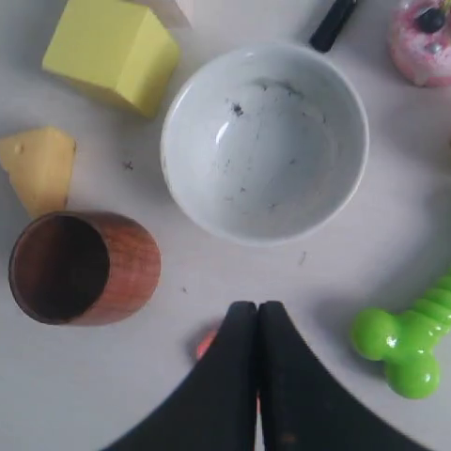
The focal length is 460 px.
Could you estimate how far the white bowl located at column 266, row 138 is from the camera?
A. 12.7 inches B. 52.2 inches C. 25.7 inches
A.

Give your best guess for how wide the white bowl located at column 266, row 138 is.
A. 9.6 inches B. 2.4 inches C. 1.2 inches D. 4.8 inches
D.

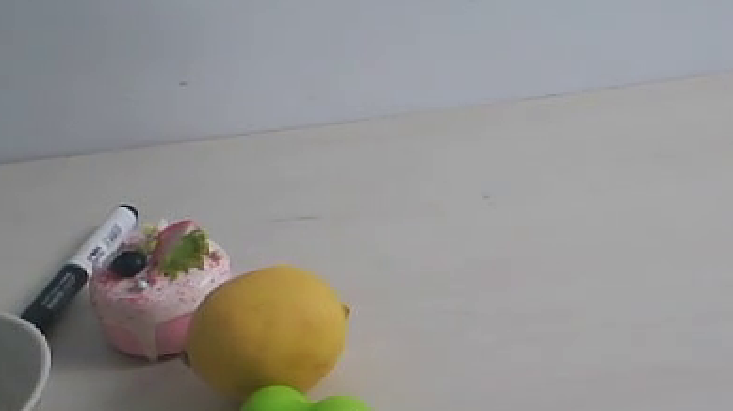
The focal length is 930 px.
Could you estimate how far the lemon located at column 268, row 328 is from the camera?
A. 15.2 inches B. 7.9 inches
A.

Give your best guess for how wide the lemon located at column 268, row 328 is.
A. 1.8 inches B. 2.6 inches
B.

